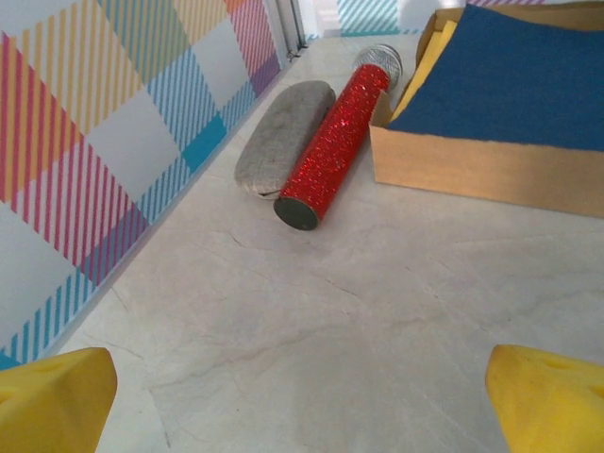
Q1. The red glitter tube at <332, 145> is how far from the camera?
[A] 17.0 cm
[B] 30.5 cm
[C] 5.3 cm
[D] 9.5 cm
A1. [B]

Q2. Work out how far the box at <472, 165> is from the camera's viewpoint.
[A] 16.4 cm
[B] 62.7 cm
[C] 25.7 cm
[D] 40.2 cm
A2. [C]

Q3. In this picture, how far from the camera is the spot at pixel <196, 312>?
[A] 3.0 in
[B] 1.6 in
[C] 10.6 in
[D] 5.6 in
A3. [C]

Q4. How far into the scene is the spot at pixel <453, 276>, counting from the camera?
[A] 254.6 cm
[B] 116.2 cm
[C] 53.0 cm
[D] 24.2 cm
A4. [D]

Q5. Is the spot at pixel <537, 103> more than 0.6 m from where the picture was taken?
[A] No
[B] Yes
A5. [A]

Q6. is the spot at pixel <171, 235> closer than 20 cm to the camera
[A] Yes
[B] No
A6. [B]

